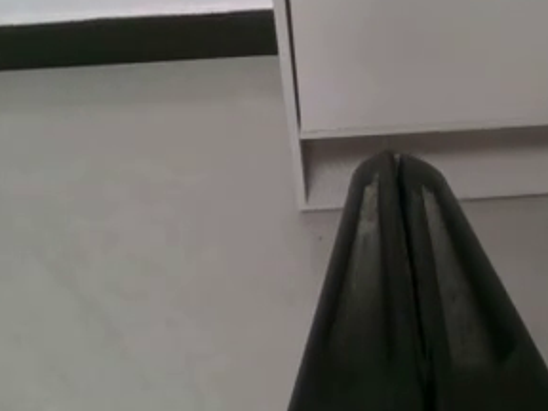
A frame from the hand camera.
1. Estimate the distance from the camera to the spot at (37, 8). (Unit: cm) Digits only.
62.1
2. Estimate the distance from the camera to the spot at (383, 99). (Unit: cm) Digits only.
43.7
3. Estimate the distance from the camera to the spot at (470, 193). (Unit: cm) Digits only.
54.7
